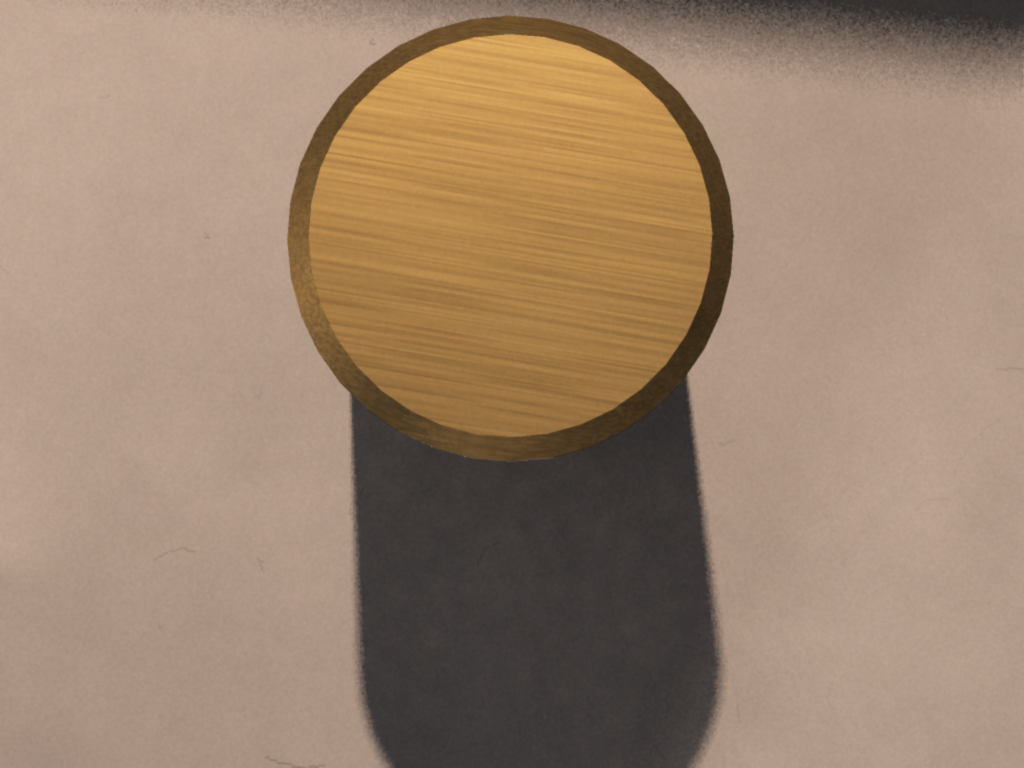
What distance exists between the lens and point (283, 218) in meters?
0.40

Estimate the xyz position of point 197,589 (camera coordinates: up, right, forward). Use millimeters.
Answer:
(-46, -71, 396)

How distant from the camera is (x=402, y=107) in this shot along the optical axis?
28.8 cm

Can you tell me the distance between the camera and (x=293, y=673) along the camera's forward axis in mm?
395

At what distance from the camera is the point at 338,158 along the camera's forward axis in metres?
0.29

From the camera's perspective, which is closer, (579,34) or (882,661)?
(579,34)

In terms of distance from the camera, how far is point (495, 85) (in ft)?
0.94

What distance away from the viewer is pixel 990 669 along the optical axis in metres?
0.40

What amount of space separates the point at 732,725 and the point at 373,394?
149mm

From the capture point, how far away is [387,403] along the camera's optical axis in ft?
0.94

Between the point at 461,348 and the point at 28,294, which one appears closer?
the point at 461,348

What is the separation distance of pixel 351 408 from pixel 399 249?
114mm

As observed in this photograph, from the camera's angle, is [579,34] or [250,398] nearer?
[579,34]

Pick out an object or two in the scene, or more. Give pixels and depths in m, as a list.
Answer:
- can [510, 238]: 0.287 m

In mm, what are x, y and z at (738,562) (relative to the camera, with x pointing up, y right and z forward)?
(-40, 51, 396)

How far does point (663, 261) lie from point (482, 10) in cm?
13.3

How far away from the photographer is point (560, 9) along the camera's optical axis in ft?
1.31

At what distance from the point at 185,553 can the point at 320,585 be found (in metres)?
0.03
